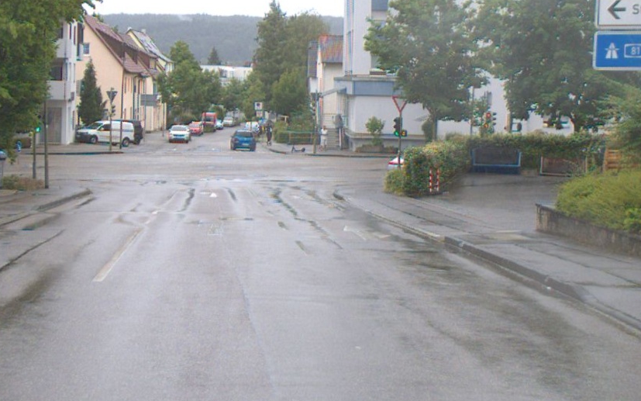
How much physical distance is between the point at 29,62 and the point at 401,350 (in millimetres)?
33902

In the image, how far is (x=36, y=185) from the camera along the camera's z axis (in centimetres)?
4468

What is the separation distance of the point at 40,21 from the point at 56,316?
31.4m

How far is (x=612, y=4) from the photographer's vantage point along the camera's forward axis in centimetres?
1730

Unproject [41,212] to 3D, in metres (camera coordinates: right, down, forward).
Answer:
(-6.72, 0.29, 29.90)

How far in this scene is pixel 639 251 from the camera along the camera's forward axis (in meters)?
19.3

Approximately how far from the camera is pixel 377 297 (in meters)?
13.8

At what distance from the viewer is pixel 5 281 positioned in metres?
14.4

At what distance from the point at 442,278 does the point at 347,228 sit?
337 inches

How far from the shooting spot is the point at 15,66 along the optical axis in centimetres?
4127

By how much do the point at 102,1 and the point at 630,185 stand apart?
2736cm

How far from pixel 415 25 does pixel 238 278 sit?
38.8 meters

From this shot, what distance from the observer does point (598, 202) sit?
69.4 ft

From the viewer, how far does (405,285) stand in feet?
50.2

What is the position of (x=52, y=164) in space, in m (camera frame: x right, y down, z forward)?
(-10.15, -1.29, 46.94)

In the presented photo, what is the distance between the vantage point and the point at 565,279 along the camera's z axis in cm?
1595

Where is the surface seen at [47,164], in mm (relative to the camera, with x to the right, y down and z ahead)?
(-10296, -1276, 46800)
